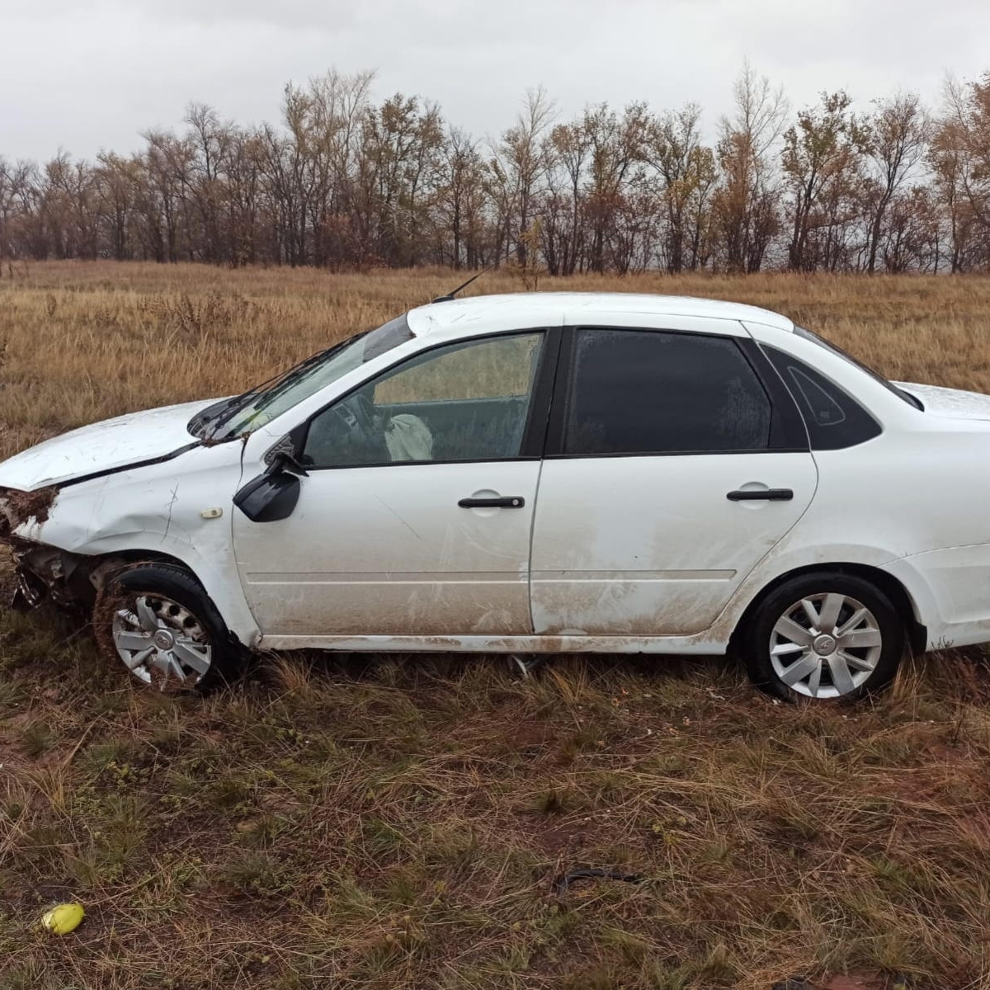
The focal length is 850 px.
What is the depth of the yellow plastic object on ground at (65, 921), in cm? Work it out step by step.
Endpoints: (41, 919), (82, 919)
True size ≈ 11.8 cm
Size in the image = 82 - 41 = 41 px
Depth = focal length * true size / size in the image = 850 * 11.8 / 41 = 244.6 cm
